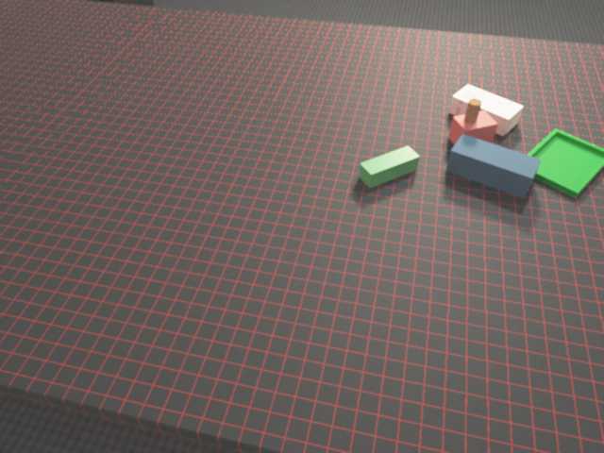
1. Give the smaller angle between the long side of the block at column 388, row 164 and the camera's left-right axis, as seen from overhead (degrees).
28°
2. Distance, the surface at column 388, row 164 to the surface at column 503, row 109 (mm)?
262 millimetres
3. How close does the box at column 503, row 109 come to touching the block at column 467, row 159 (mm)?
90 millimetres
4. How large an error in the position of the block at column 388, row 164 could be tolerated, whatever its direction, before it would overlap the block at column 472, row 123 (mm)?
95 millimetres
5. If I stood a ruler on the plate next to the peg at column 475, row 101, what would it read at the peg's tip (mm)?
36 millimetres
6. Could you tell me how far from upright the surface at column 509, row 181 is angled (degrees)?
0°
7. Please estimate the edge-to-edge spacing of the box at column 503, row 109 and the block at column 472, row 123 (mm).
13 millimetres
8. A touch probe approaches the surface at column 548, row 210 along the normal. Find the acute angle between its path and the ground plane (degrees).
90°
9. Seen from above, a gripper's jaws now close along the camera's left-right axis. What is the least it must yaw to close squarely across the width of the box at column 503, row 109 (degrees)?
46°
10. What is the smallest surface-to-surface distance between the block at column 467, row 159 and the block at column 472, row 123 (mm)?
9 millimetres
